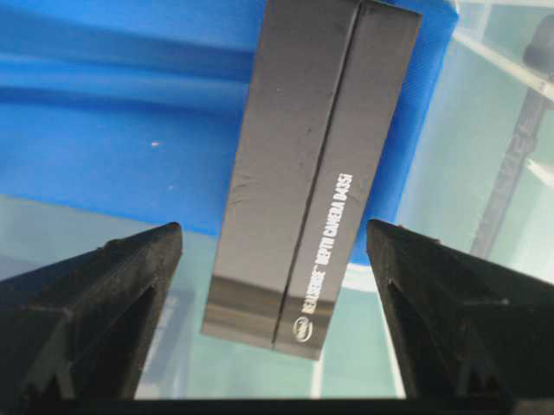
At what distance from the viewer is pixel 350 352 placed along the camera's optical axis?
377 mm

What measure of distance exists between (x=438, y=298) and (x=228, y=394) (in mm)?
320

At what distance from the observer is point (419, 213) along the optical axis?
11.25 inches

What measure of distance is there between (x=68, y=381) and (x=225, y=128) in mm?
213

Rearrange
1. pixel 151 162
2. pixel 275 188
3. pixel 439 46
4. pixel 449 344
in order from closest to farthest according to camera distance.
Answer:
pixel 449 344
pixel 275 188
pixel 439 46
pixel 151 162

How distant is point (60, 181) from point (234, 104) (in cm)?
11.0

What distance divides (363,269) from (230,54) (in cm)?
15.3

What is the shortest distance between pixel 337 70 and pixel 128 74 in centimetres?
14.1

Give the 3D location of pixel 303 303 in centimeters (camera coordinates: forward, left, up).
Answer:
(22.7, -1.2, -3.6)

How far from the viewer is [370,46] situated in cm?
19.0

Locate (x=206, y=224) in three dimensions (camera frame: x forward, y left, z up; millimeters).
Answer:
(321, 38, -5)

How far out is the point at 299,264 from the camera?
221 millimetres

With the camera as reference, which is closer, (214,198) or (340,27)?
(340,27)

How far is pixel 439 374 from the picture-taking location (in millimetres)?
116

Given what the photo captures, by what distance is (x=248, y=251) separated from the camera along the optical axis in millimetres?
220

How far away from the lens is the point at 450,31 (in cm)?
26.6

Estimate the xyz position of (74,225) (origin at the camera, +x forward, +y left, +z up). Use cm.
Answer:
(32.5, 11.5, -0.6)

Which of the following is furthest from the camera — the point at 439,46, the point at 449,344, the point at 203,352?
the point at 203,352

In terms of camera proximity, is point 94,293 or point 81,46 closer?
point 94,293

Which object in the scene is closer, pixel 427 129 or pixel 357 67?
pixel 357 67

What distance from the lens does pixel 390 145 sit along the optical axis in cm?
29.2

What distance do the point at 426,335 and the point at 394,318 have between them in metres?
0.015

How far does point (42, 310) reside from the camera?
0.093m
